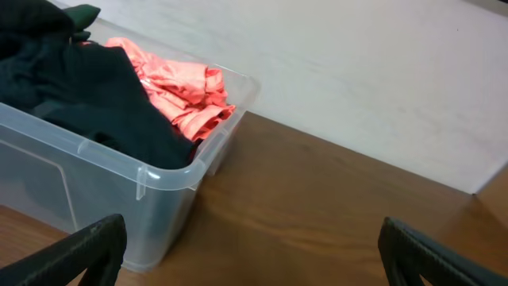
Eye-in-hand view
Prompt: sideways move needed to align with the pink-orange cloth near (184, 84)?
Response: Left 0.087 m

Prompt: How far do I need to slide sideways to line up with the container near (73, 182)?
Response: Left 0.135 m

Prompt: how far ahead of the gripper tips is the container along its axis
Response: 0.090 m

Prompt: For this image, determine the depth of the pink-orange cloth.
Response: 0.326 m

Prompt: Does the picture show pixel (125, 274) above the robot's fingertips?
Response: No

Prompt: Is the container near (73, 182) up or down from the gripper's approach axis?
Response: Down

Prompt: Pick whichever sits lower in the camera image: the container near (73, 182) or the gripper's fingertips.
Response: The gripper's fingertips

